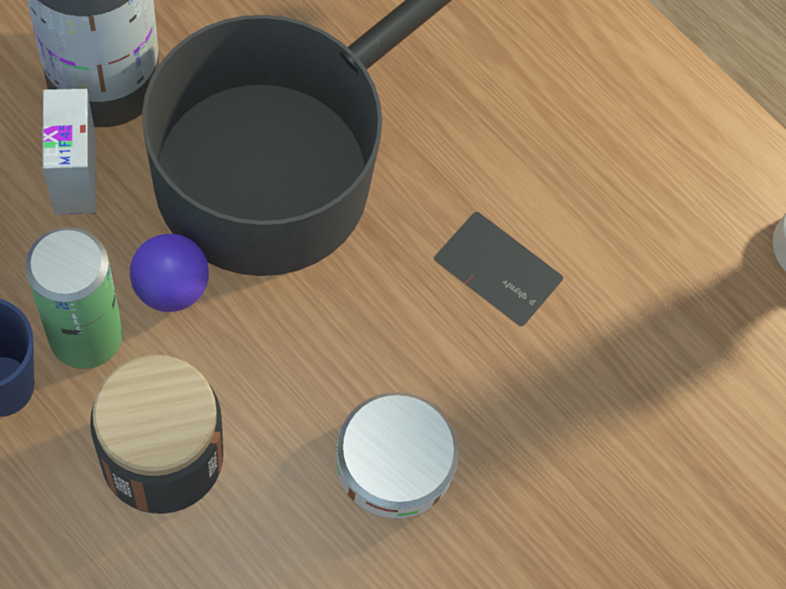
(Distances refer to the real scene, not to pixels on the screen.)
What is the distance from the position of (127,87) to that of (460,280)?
0.943 ft

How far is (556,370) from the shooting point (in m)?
1.148

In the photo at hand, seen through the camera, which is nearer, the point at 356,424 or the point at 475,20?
the point at 356,424

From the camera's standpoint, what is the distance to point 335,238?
45.14 inches

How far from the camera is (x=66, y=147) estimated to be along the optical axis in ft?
3.604

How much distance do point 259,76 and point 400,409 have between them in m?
0.296

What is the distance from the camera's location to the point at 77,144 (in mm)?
1100

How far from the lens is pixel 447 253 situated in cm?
117.6

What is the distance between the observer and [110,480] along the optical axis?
104.4 centimetres

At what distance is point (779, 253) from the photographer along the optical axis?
3.898ft

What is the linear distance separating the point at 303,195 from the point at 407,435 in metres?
0.215

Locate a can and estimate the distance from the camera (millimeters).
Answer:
(396, 455), 1075 millimeters

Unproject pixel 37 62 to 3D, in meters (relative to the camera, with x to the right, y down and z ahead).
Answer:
(-0.278, -0.181, 1.211)

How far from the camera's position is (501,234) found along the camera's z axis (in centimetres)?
118.6

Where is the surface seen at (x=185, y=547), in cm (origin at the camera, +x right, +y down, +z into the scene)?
(-14.4, 17.5, 107.3)

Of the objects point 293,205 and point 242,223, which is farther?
point 293,205

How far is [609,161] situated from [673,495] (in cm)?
27.2

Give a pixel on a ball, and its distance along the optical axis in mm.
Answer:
(169, 272), 1093 mm
